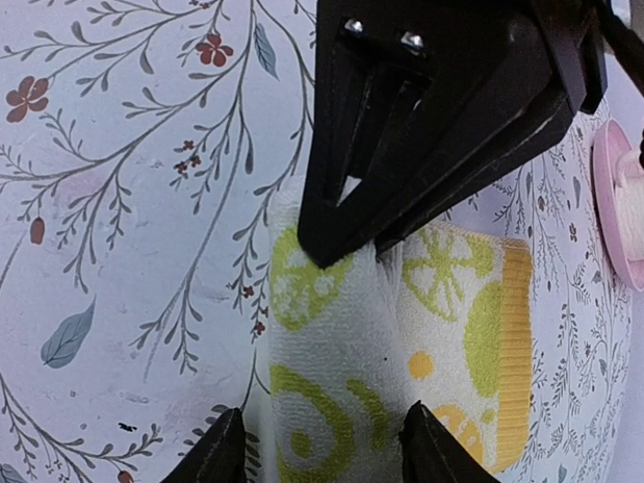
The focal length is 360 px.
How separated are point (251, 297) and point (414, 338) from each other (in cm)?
6.4

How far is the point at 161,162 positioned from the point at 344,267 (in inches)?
2.75

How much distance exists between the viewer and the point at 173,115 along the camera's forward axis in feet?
0.367

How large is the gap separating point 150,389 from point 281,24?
15.4cm

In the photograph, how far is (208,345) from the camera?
11.0cm

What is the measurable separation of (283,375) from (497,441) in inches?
4.51

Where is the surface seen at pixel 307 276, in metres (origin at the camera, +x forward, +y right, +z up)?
(0.097, -0.004, -0.010)

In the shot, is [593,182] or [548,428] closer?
[548,428]

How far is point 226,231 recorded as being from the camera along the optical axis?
117 mm

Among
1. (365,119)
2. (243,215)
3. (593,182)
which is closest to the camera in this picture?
(365,119)

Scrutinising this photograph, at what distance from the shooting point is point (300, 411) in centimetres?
9.0

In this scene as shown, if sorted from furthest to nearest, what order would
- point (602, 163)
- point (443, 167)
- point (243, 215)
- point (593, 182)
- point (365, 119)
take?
1. point (593, 182)
2. point (602, 163)
3. point (243, 215)
4. point (365, 119)
5. point (443, 167)

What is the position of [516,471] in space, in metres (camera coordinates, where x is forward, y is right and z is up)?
(0.183, 0.134, -0.157)

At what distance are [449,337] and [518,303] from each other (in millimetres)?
46

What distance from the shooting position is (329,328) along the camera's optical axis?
91mm

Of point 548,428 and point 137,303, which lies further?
point 548,428

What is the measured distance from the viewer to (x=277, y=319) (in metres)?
0.098

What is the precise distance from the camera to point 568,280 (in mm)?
230

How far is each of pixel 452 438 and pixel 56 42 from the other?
177 mm

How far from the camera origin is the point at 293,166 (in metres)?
0.132

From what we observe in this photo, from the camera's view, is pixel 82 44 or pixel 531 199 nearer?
pixel 82 44

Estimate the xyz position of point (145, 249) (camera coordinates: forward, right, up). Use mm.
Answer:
(104, -56, -2)

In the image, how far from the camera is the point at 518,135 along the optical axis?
73mm
